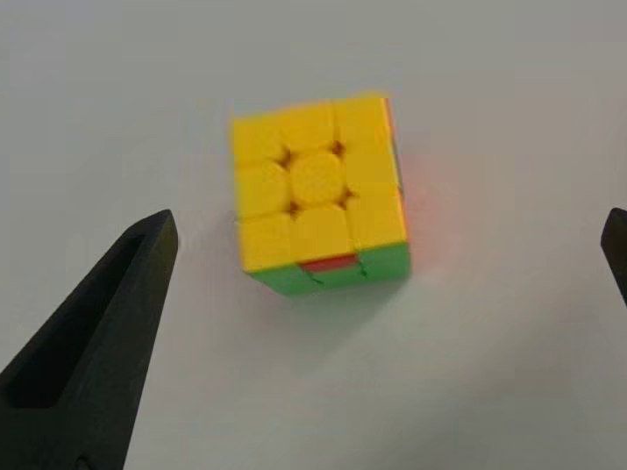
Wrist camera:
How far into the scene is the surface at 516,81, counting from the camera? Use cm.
Estimated at 25.9 cm.

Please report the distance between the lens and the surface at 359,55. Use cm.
27.6 cm.

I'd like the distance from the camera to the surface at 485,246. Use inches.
It's roughly 9.6 in from the lens.

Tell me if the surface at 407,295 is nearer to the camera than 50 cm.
Yes

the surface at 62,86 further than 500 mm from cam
No

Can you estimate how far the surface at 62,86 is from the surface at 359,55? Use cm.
Roughly 15.2 cm.

